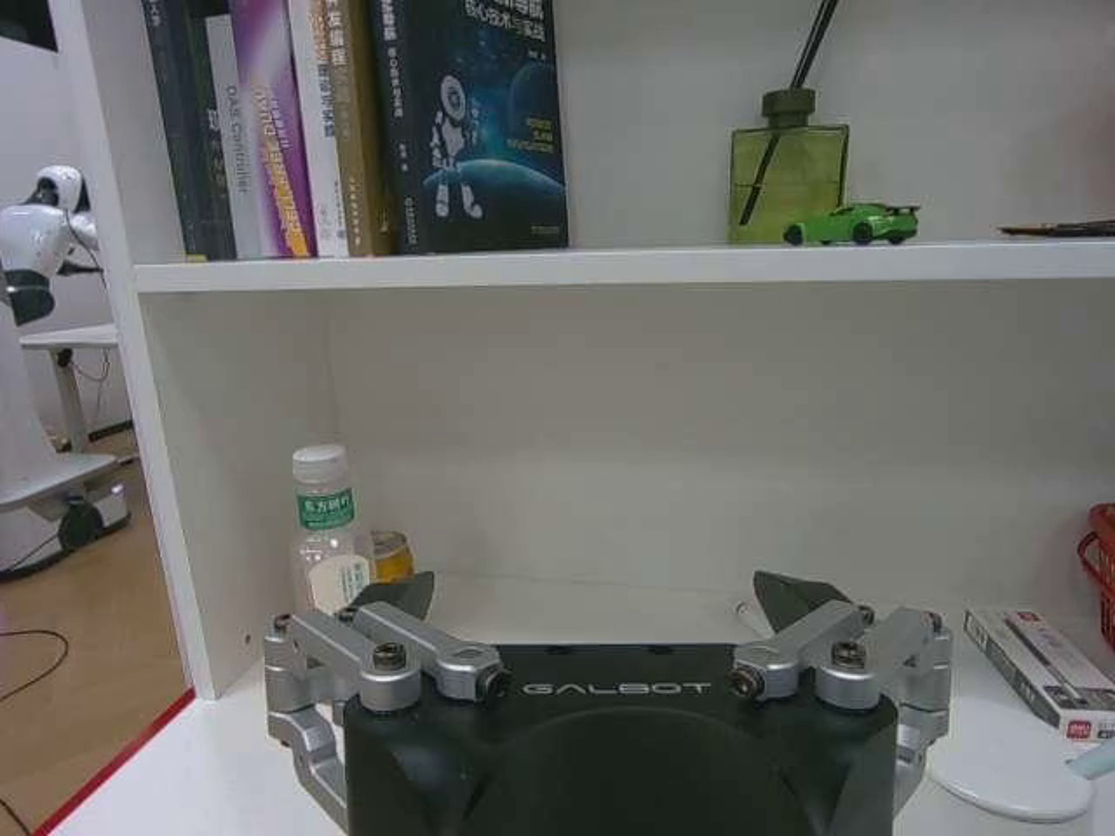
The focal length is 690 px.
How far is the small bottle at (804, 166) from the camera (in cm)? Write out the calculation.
Actual size ≈ 8.7 cm
Opposite edges: (731, 165), (844, 168)
Apparent size = √((844 - 731)² + (168 - 165)²) = 113 px
Distance = focal length × actual size / apparent size = 690 × 8.7 / 113 = 53.1 cm
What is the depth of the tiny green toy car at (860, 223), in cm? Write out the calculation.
Actual size ≈ 7.1 cm
Opposite edges: (795, 223), (917, 223)
Apparent size = 917 - 795 = 122 px
Distance = focal length × actual size / apparent size = 690 × 7.1 / 122 = 40.2 cm
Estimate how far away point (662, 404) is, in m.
0.657
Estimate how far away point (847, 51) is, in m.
0.548
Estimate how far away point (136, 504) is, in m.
2.919
